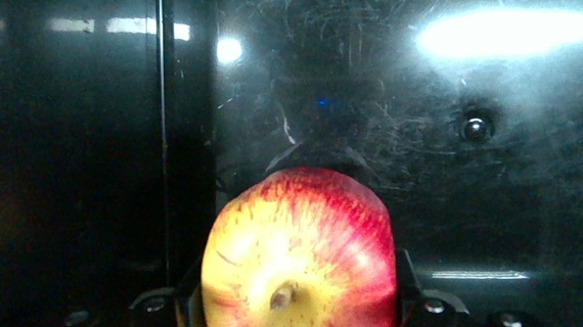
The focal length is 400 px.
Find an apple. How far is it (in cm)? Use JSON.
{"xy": [299, 260], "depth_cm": 11.8}
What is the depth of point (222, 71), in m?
0.185
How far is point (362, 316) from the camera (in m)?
0.117
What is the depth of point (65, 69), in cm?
12.6
